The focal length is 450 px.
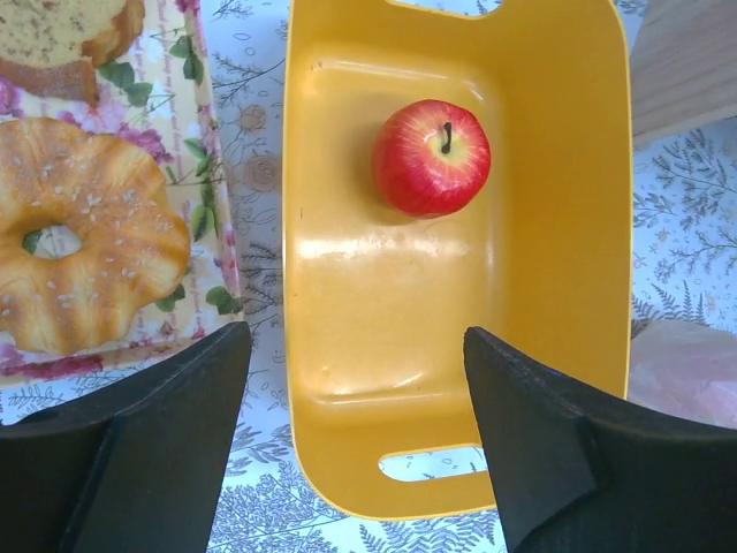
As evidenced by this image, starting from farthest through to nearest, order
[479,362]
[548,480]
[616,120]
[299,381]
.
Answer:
[299,381]
[616,120]
[479,362]
[548,480]

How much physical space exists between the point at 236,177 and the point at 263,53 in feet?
0.30

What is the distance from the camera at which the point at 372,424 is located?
32.8 centimetres

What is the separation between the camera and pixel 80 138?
25.7 centimetres

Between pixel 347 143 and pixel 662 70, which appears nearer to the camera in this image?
pixel 347 143

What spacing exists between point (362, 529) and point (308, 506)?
49 mm

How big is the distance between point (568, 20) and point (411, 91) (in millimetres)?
115

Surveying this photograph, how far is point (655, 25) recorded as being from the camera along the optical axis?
16.06 inches

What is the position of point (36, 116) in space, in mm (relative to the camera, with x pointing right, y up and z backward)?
(-185, 94, -255)

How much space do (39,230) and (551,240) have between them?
0.34 metres

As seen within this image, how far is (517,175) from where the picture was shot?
0.35 metres

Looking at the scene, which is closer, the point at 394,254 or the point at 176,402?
the point at 176,402

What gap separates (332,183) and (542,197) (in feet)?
0.51

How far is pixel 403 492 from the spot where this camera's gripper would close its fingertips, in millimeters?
141

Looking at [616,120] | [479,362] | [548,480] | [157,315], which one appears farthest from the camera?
[157,315]

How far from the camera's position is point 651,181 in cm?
43.3

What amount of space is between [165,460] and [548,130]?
12.65 inches

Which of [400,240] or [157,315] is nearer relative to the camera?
[157,315]

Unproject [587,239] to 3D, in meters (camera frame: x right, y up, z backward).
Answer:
(0.149, 0.027, -0.294)

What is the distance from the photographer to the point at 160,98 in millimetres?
298

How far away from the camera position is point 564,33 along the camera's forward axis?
0.944 ft

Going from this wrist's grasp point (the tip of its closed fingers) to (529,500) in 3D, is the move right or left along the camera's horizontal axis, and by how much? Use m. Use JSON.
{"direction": "right", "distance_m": 0.037}

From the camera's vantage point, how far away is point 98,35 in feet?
0.87

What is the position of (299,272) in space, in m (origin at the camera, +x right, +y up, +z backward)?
(-0.043, 0.006, -0.326)

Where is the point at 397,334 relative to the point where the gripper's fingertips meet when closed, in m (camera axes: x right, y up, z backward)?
(0.031, -0.024, -0.200)

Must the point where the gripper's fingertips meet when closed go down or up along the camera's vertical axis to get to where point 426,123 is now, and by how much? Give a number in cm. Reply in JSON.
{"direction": "up", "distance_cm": 11.6}

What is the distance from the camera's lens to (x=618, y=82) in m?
0.26
